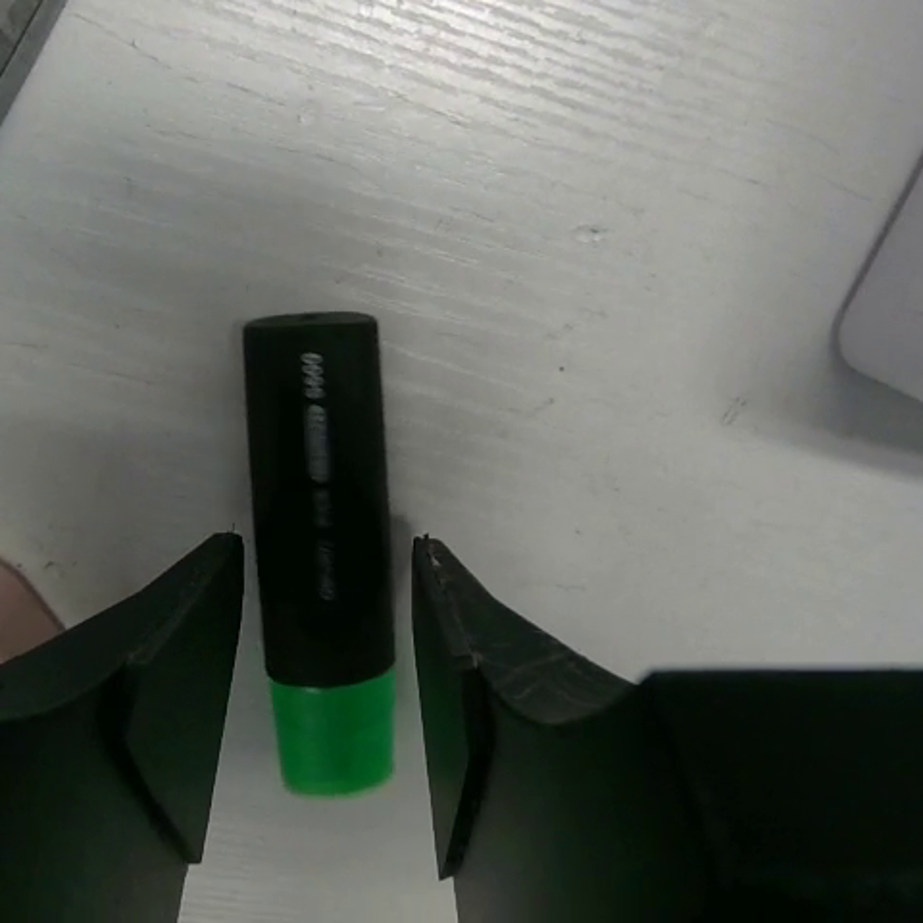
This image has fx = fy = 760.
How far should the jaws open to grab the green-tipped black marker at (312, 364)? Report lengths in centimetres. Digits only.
2.5

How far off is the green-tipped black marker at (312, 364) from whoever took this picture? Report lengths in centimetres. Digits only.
12.9

